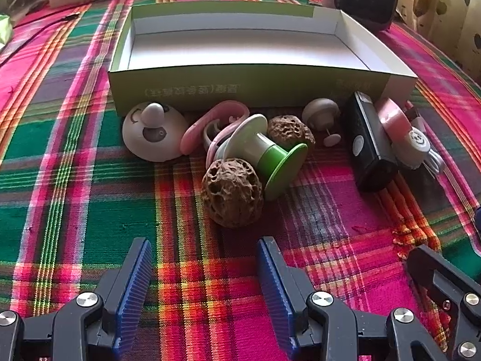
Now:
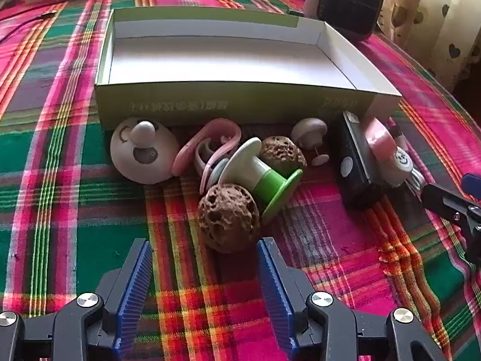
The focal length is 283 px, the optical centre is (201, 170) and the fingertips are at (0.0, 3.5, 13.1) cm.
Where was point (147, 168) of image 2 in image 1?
[156, 146]
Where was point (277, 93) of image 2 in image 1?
[288, 76]
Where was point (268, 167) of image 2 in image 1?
[272, 143]
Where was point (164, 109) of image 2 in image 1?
[176, 93]
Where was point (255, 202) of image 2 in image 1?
[257, 175]
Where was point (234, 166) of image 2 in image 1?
[236, 140]
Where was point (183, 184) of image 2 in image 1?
[192, 163]
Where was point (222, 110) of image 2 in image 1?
[233, 94]
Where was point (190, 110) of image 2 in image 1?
[201, 94]
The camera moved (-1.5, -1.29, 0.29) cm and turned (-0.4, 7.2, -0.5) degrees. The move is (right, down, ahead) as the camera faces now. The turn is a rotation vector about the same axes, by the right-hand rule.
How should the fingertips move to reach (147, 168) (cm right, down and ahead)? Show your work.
Same point in image 1: (156, 146)
Lens distortion: small
With the camera's turn undone = (156, 146) rotated by (0.4, -7.2, 0.5) degrees = (119, 143)
Shift in x = 119 - 147 = -28 px
Pixels from centre = 119 - 201 = -82 px
Depth = (focal length * move right - pixels from centre * move ahead) / shift = (283 * (-1.5) - (-82) * 0.29) / (-28) = (-424.5 - (-23.78)) / (-28) = -400.72 / (-28) = 14.3 cm
Right of the camera = (x - centre x) * depth / focal length = (147 - 201) * 14.3 / 283 = -2.7 cm
Down from the camera = (y - centre y) * depth / focal length = (168 - 170) * 14.3 / 283 = -0.1 cm
From the fingertips = (right, down, depth) - fingertips = (-2.7, -0.1, 14.3) - (0.0, 3.5, 13.1) = (-2.7, -3.6, 1.2) cm
If I closed now, would that point be between the fingertips? no
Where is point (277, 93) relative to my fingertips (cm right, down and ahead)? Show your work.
Same point in image 1: (288, 76)
Lens distortion: too large to triangulate
Depth by eye: about 17.3 cm
Right of the camera: about 4.9 cm
Down from the camera: about -4.9 cm
From the fingertips = (right, down, depth) - fingertips = (4.9, -4.9, 17.3) - (0.0, 3.5, 13.1) = (4.9, -8.4, 4.2) cm
If I closed now, would that point be between the fingertips? no
